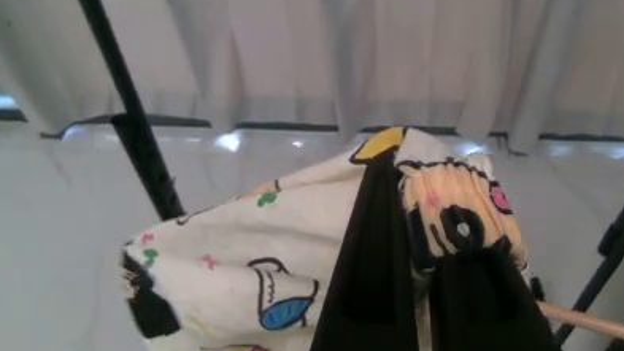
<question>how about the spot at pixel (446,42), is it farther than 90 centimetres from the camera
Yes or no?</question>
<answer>yes</answer>
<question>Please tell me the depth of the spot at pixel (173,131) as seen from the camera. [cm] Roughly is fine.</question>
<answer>about 170 centimetres</answer>
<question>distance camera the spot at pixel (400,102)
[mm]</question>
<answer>about 1582 millimetres</answer>
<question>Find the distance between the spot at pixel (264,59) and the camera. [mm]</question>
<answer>about 1531 millimetres</answer>
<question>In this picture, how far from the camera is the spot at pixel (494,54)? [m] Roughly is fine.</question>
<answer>about 1.36 metres</answer>
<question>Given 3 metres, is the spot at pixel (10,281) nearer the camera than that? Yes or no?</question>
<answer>yes</answer>
